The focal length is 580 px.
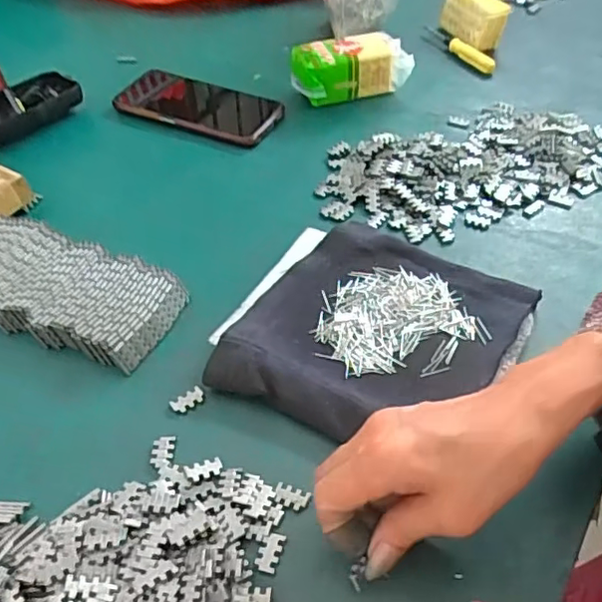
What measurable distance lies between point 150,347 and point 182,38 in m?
0.448

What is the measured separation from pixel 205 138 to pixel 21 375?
0.956ft

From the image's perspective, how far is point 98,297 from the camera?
44.4 cm

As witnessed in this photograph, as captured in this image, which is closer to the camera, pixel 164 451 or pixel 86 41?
pixel 164 451

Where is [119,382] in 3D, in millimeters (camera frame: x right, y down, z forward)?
(-120, 58, 416)

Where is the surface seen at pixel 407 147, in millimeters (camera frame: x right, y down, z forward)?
(104, -141, 558)

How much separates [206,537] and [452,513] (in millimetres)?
141

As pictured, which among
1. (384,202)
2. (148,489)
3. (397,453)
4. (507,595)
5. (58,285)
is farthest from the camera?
(384,202)

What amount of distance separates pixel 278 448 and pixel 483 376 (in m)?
0.145

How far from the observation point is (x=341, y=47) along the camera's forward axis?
0.614 m

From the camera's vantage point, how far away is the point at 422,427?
0.898 feet

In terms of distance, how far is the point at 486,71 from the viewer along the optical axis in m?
0.663

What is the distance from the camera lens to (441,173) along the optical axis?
537mm

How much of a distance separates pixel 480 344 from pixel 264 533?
0.194 metres

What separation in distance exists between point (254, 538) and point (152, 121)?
0.448m

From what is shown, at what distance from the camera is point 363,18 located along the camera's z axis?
0.690m

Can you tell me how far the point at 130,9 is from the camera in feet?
2.656

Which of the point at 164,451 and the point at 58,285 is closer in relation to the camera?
the point at 164,451

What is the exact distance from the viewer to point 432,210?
0.507 metres

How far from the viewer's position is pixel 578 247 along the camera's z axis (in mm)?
472

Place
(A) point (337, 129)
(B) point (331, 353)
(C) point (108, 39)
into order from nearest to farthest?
1. (B) point (331, 353)
2. (A) point (337, 129)
3. (C) point (108, 39)

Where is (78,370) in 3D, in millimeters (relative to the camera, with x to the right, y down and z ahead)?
(-149, 51, 425)

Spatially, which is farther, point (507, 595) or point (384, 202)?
point (384, 202)
